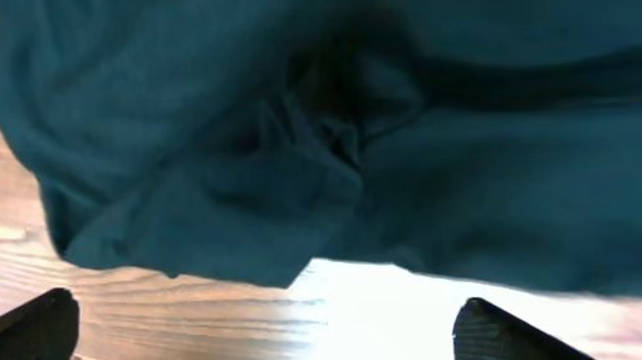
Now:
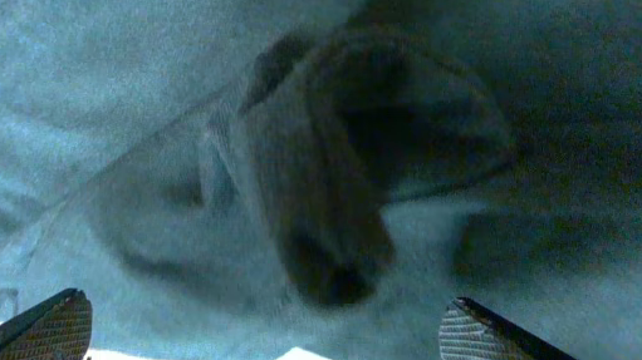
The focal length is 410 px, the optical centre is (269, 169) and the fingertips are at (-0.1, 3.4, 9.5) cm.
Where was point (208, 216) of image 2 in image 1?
[263, 156]
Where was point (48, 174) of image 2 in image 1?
[137, 156]
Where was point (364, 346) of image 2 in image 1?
[360, 243]
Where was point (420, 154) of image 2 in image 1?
[376, 112]
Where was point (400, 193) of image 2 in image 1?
[371, 133]
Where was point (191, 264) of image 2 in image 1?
[252, 191]
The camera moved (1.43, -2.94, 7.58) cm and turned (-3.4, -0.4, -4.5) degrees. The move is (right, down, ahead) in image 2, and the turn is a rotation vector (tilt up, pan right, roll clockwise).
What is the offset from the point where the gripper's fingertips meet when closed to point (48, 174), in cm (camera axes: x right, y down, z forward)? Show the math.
In image 1: (137, 156)
Lens distortion: small
Without the rotation = (137, 156) rotated by (3.4, 0.4, 4.5) degrees = (142, 121)
Parallax in x = 142 − 48 = 94 px
Pixels from centre = 142 − 269 = -127 px
Depth = (focal length × move right − pixels from centre × move ahead) ÷ parallax = (410 × 1.43 − (-127) × 7.58) ÷ 94 = (586.3 − (-962.66)) ÷ 94 = 1548.96 ÷ 94 = 16.5 cm
Right of the camera = (x − centre x) × depth ÷ focal length = (48 − 269) × 16.5 ÷ 410 = -8.9 cm
Down from the camera = (y − centre y) × depth ÷ focal length = (174 − 169) × 16.5 ÷ 410 = 0.2 cm
Offset = (right, down, depth) − fingertips = (-8.9, 0.2, 16.5) − (-0.1, 3.4, 9.5) = (-8.8, -3.2, 7.0) cm
Between the fingers? no
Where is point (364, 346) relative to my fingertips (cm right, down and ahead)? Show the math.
In image 1: (360, 243)
Lens distortion: small
Without the rotation = (360, 243) rotated by (3.4, 0.4, 4.5) degrees = (357, 225)
Parallax in y = 225 − 346 = -121 px
Pixels from centre = 225 − 169 = 56 px
Depth = (focal length × move down − pixels from centre × move ahead) ÷ parallax = (410 × (-2.94) − 56 × 7.58) ÷ (-121) = (-1205.4 − 424.48) ÷ (-121) = -1629.88 ÷ (-121) = 13.5 cm
Right of the camera = (x − centre x) × depth ÷ focal length = (364 − 269) × 13.5 ÷ 410 = 3.1 cm
Down from the camera = (y − centre y) × depth ÷ focal length = (346 − 169) × 13.5 ÷ 410 = 5.8 cm
Offset = (right, down, depth) − fingertips = (3.1, 5.8, 13.5) − (-0.1, 3.4, 9.5) = (3.2, 2.4, 4.0) cm
Between the fingers? no
